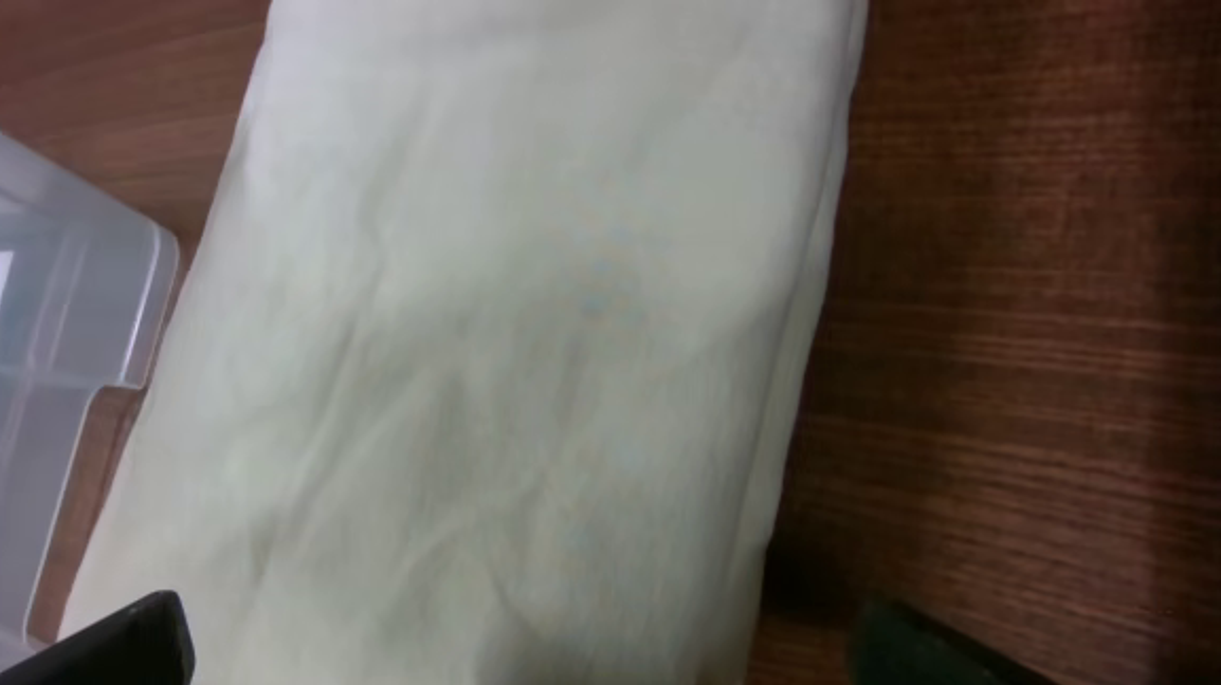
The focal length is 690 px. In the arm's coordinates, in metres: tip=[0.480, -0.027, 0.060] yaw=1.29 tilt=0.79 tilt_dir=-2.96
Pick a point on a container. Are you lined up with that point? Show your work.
Container: pixel (20, 271)
Spot straight below the gripper: (617, 614)
Gap right in the image ≈ -0.203 m
Gap up in the image ≈ 0.101 m
Image right, in the arm's axes = (cos(yaw), sin(yaw)) = (cos(1.29), sin(1.29)) = (0.277, 0.961)
Image up, in the arm's axes = (-sin(yaw), cos(yaw)) = (-0.961, 0.277)
Move = gap right × image right + gap up × image up = -0.203 × (0.277, 0.961) + 0.101 × (-0.961, 0.277) = (-0.153, -0.167) m
New position = tip + move = (0.480, -0.027) + (-0.153, -0.167) = (0.327, -0.194) m
Distance to move = √((-0.153)² + (-0.167)²) = 0.226 m
Lined up (within 0.02 m)? 0.226 ≥ 0.02, so no
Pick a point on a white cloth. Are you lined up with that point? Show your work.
White cloth: pixel (443, 504)
Spot straight below the gripper: (617, 614)
Gap right in the image ≈ -0.037 m
Gap up in the image ≈ 0.021 m
Image right, in the arm's axes = (cos(yaw), sin(yaw)) = (cos(1.29), sin(1.29)) = (0.277, 0.961)
Image up, in the arm's axes = (-sin(yaw), cos(yaw)) = (-0.961, 0.277)
Move = gap right × image right + gap up × image up = -0.037 × (0.277, 0.961) + 0.021 × (-0.961, 0.277) = (-0.030, -0.030) m
New position = tip + move = (0.480, -0.027) + (-0.030, -0.030) = (0.450, -0.057) m
Distance to move = √((-0.030)² + (-0.030)²) = 0.042 m
Lined up (within 0.02 m)? 0.042 ≥ 0.02, so no
